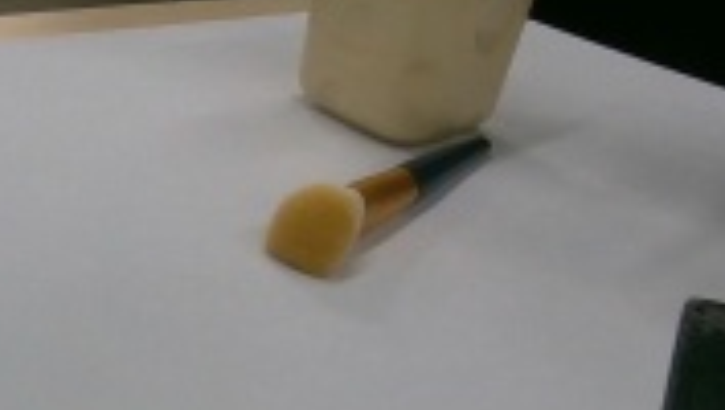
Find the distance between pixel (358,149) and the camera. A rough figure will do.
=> 43 centimeters
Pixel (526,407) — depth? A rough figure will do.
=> 27 centimeters
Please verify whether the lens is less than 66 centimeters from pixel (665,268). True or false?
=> true
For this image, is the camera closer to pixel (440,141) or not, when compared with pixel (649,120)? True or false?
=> true
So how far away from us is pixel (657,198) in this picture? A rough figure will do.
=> 45 centimeters
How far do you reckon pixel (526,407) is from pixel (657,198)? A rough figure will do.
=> 21 centimeters
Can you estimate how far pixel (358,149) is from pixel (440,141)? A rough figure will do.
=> 5 centimeters
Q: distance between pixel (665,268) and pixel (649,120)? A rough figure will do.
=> 19 centimeters
